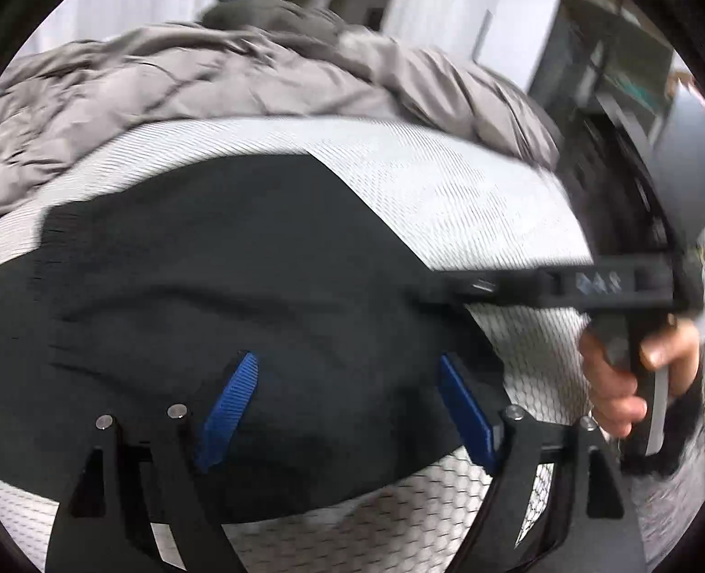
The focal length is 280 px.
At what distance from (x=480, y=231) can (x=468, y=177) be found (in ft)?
0.497

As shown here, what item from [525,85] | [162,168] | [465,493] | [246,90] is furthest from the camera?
[525,85]

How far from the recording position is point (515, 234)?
13.23 inches

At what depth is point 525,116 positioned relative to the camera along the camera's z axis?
477 millimetres

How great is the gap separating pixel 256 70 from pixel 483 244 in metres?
0.504

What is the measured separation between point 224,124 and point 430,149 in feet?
1.197

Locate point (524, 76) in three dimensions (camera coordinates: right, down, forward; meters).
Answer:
(1.219, -1.465, 1.255)

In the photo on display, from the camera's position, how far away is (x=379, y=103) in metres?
0.490

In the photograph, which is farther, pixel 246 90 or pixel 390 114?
pixel 390 114

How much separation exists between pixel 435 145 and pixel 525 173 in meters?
0.235

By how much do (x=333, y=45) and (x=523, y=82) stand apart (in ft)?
5.841

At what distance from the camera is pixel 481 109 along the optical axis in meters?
0.465

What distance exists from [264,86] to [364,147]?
233 millimetres

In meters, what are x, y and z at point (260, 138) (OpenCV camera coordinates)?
(-0.136, -0.221, 0.359)

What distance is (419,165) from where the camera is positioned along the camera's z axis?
1.262 feet

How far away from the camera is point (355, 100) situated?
47.2cm

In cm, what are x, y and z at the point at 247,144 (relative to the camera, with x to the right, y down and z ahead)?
(-14.8, -20.1, 34.0)

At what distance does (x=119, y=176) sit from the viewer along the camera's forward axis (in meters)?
0.250

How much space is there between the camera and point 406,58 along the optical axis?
430 millimetres

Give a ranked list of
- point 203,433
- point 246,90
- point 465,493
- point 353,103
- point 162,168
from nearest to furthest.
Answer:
point 203,433 < point 465,493 < point 162,168 < point 246,90 < point 353,103

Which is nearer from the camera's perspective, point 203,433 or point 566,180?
point 203,433

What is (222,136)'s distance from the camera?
0.348 m

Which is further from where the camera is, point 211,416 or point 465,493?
point 465,493
